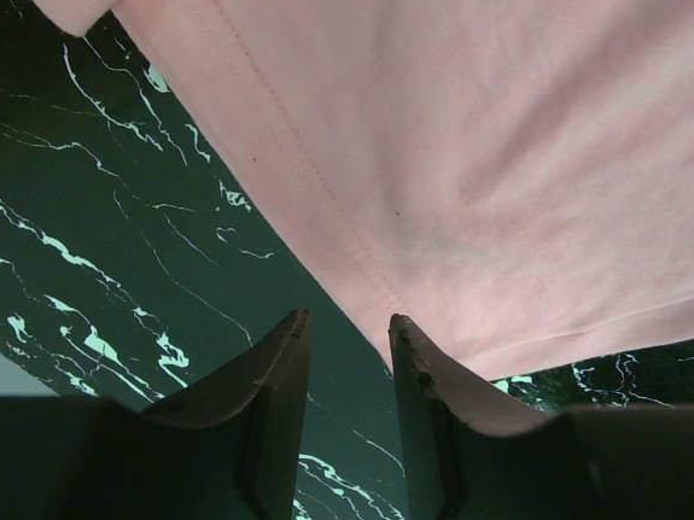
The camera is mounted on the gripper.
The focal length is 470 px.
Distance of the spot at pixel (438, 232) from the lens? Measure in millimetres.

154 millimetres, roughly.

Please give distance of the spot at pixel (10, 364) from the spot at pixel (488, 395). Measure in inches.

Just about 11.7 inches.

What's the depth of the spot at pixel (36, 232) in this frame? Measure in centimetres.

Around 20.1 centimetres.

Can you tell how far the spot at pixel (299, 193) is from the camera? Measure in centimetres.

It's roughly 15.7 centimetres from the lens.

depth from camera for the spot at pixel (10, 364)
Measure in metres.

Close to 0.277 metres.

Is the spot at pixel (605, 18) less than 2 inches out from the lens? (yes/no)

no

